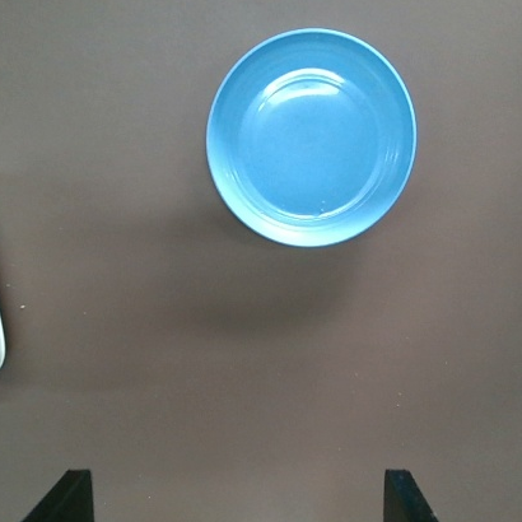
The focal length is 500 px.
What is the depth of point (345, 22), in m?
0.451
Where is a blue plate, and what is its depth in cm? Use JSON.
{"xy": [313, 134], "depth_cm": 48.0}
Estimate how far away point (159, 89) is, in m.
0.464
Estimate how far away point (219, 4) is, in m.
0.442
